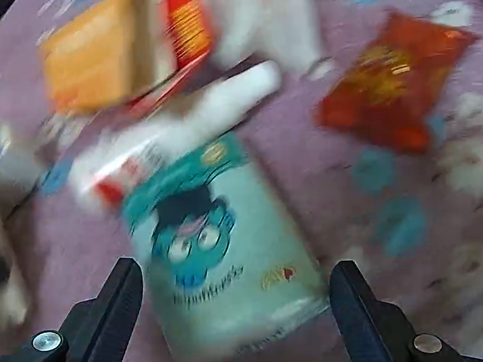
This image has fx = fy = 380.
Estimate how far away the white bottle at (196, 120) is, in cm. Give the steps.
True span ≈ 10.3 cm
Edges: (76, 196), (279, 69)
Span in the image = √((279 − 76)² + (196 − 69)²) = 239 px
Distance = focal length × true span ÷ span in the image = 380 × 10.3 ÷ 239 = 16.4 cm
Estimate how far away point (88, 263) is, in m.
0.166
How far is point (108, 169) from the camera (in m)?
0.151
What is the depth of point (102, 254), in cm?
16.6
